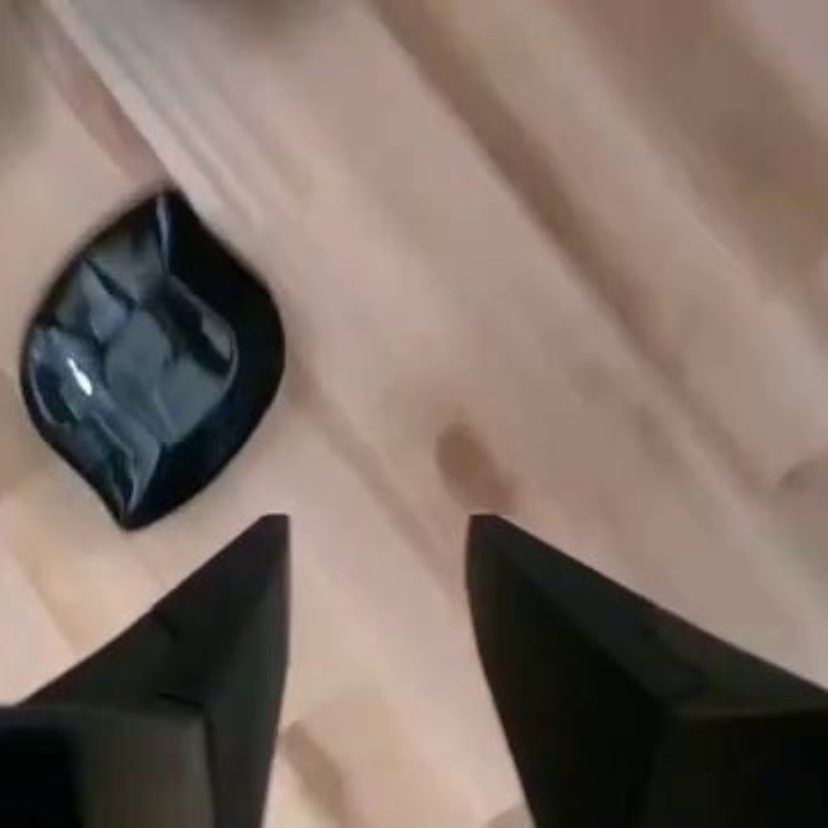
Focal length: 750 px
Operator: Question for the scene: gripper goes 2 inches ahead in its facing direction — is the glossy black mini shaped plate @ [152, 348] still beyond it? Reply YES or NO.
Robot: YES
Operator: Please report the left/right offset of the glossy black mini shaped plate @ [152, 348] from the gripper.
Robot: left 2.5 inches
